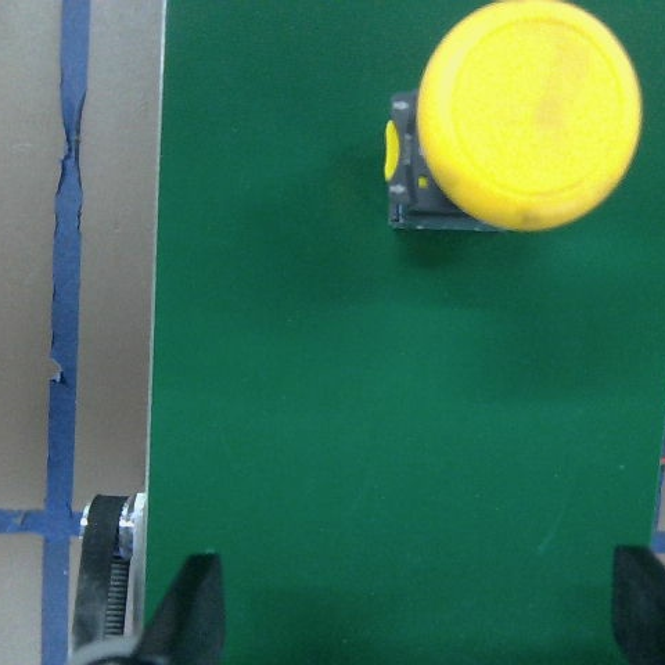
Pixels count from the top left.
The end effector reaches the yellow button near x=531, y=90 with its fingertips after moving 1.9 cm right, 10.8 cm up and 3.1 cm back.
